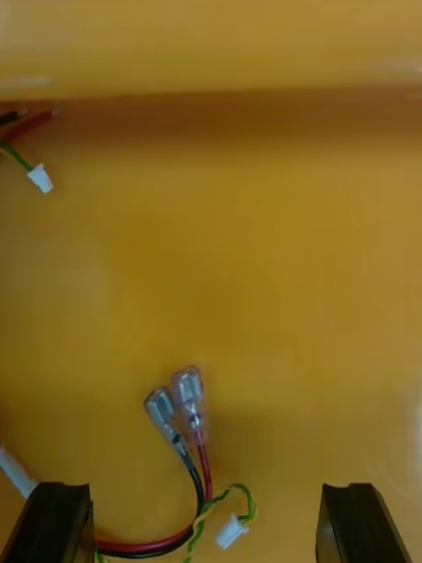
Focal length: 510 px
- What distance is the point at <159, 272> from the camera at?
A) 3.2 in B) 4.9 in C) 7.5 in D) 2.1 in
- B
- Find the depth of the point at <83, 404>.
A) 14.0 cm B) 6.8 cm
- A
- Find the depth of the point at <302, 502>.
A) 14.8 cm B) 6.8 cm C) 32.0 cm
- A
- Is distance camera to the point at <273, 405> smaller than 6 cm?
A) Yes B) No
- B
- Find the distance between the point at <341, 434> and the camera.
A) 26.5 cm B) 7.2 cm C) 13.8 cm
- C
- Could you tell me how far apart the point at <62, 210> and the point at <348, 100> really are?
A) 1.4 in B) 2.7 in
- B
